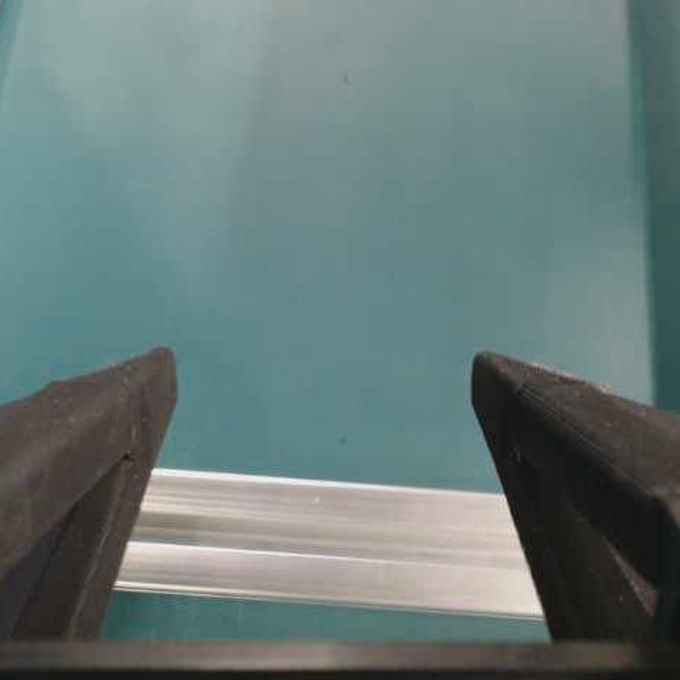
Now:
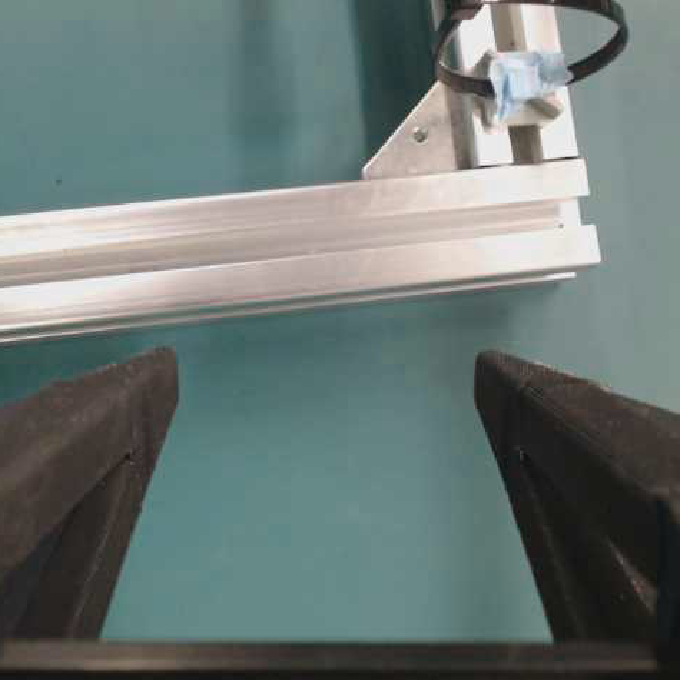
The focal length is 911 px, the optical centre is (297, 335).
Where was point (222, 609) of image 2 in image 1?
out of view
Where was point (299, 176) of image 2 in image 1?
hidden
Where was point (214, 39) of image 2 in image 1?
[510, 322]
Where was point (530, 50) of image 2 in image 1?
out of view
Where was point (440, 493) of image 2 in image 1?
out of view
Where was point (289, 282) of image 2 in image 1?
hidden
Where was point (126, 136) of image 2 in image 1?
[414, 405]
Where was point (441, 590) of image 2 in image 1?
out of view
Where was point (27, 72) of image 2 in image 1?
[326, 326]
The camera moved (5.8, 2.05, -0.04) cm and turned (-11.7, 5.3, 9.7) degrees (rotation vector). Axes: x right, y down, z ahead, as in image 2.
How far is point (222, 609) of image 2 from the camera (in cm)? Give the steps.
In image 1: out of view, so can't triangulate
Depth ≈ 25.2 cm
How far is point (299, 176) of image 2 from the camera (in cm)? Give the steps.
In image 1: hidden, so can't triangulate
Depth ≈ 27.1 cm
